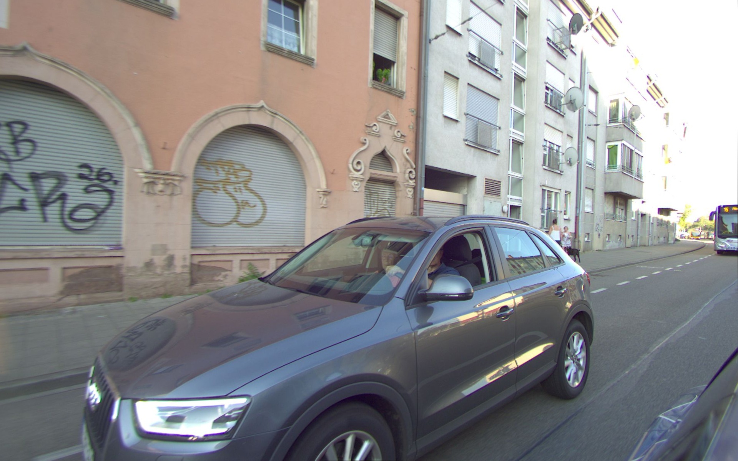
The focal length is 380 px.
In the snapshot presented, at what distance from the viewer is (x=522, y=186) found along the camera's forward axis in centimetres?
1684

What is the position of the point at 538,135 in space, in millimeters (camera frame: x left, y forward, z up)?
(-7499, 16402, 3774)

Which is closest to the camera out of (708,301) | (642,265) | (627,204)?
(708,301)

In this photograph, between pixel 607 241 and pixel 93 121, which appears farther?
pixel 607 241

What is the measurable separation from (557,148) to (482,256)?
1759cm

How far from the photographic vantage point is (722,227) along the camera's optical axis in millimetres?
23679

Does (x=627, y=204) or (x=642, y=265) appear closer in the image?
(x=642, y=265)

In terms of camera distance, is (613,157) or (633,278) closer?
(633,278)

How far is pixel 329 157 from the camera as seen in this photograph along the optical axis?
909 cm

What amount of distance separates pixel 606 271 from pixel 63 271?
1433cm

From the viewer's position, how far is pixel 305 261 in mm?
3421

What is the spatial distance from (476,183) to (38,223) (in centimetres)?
1171

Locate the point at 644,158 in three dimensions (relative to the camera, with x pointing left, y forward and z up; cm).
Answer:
(-1889, 2567, 441)

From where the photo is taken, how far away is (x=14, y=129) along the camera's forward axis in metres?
5.73

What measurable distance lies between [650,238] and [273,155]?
33.9 metres

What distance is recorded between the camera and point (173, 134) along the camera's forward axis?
271 inches

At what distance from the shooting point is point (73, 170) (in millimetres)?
6219

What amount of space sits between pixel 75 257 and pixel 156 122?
2507mm

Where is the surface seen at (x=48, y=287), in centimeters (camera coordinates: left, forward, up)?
(487, 588, -91)

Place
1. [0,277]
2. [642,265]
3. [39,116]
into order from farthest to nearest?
[642,265] → [39,116] → [0,277]

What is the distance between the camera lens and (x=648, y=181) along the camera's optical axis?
98.7 ft

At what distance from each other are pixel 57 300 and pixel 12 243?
1.04 metres

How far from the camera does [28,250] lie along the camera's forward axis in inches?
224
